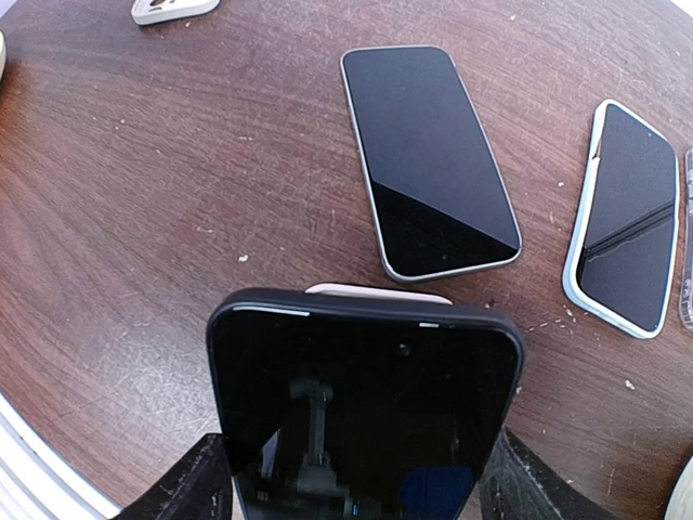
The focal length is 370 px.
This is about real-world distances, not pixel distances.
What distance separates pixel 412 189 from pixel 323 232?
0.159 feet

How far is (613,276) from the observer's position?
0.16m

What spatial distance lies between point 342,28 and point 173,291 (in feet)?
0.65

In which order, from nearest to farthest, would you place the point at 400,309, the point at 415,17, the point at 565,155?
the point at 400,309
the point at 565,155
the point at 415,17

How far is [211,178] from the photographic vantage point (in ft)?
0.61

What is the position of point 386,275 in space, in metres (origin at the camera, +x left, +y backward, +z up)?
(-0.016, -0.174, -0.009)

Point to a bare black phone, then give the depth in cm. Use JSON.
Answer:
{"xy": [428, 157], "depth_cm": 18.2}

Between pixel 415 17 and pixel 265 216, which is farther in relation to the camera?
pixel 415 17

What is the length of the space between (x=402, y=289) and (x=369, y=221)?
0.04m

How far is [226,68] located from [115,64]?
0.331 feet

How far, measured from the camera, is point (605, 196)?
17.6 centimetres

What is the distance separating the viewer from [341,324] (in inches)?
2.81

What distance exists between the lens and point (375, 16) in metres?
0.22

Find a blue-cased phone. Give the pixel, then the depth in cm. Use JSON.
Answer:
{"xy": [623, 217], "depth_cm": 17.3}

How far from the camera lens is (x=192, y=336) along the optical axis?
0.537ft

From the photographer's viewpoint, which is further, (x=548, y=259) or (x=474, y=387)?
(x=548, y=259)

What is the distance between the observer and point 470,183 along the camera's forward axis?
178 millimetres

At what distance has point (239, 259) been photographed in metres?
0.17

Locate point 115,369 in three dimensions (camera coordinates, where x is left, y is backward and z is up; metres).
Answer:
(0.122, -0.157, -0.058)
